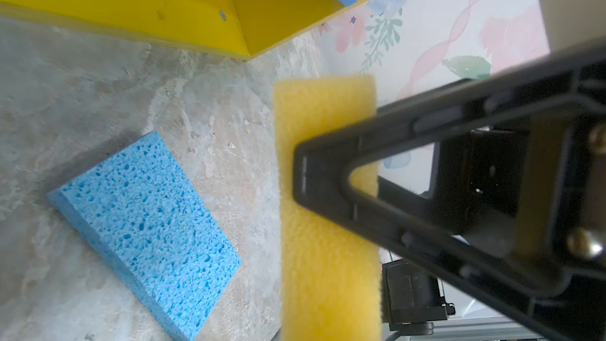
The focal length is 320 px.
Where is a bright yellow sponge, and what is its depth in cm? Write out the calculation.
Location: (330, 261)
Endpoints: (282, 275), (380, 273)
Span in the image = √((380 - 282)² + (275 - 273)²) = 98 px
Real span ≈ 3.0 cm
Distance from the camera = focal length · real span / span in the image = 320 · 3.0 / 98 = 9.8 cm
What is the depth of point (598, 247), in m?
0.068
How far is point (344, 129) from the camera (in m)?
0.078
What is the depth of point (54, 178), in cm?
17.8
